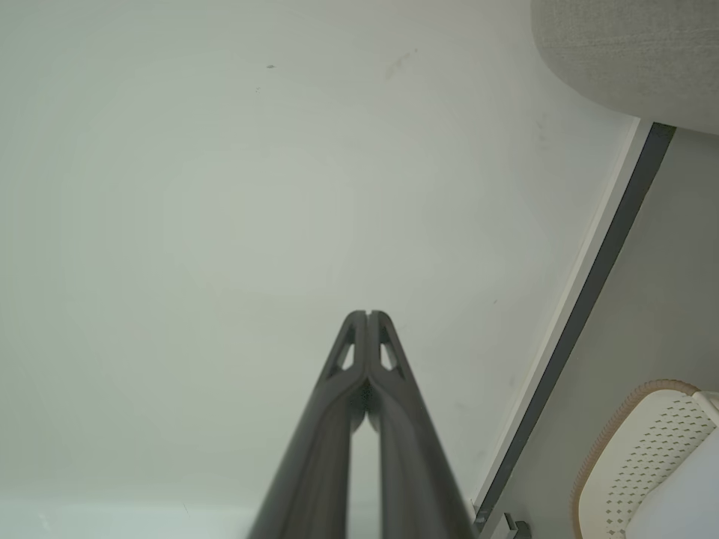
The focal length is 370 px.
Need the farther of the point at (70, 401) and the point at (9, 246) from the camera. Use a full sentence.
Between the point at (9, 246) and the point at (70, 401), the one that lies farther from the camera is the point at (70, 401).
What's the distance between the point at (19, 257) and the point at (71, 367)? (Unit: inches) Use a full sentence.
The estimated distance from the point at (71, 367) to the point at (19, 257) is 9.2 in.
Between the point at (9, 246) and the point at (70, 401), what's the distance? (Unit: inches) Use a full sentence.
The estimated distance from the point at (70, 401) to the point at (9, 246) is 13.7 in.
Need depth of the point at (19, 257) from the camera. (Unit: inches) Use a full sentence.
From the viewpoint of this photo, the point at (19, 257) is 23.3 in away.
Can you tell me whether the point at (71, 367) or the point at (79, 209) is closer to the camera? Use a full sentence.
For the point at (71, 367) versus the point at (79, 209), closer to the camera is the point at (79, 209).
What is the depth value of the point at (65, 230)? (Unit: inches) Use a full sentence.
Judging by eye, the point at (65, 230) is 22.7 in from the camera.
Is the point at (451, 241) more distant from the camera than 10 in?
Yep.
Tell me how far it is between the point at (65, 230) and the point at (451, 241). (Unit: inches) Use a full sentence.
Measured in 3D, the distance from the point at (65, 230) to the point at (451, 241) is 23.9 in.
